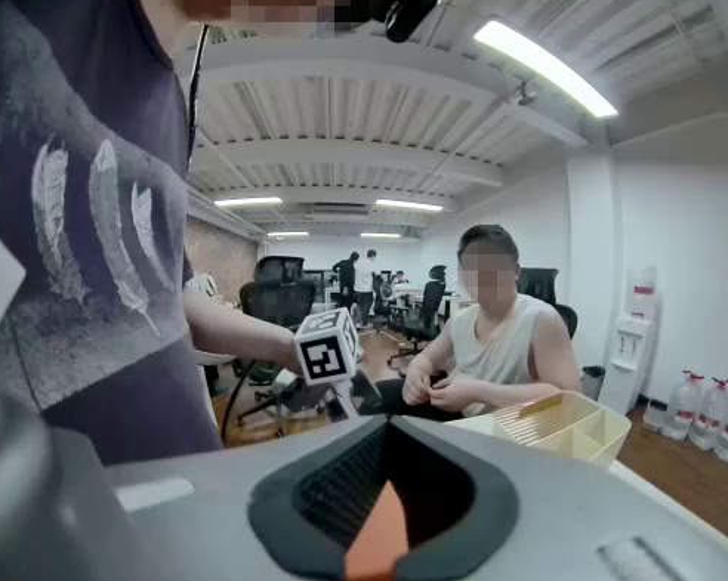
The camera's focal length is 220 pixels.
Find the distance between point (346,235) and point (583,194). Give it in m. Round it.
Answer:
4.19 metres.
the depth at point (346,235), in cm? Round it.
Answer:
487 centimetres.
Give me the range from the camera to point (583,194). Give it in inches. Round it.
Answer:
63 inches.
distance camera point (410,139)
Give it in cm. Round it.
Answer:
277 centimetres.
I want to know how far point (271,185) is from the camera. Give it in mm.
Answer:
4046 millimetres.
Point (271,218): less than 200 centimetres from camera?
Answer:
Nope.
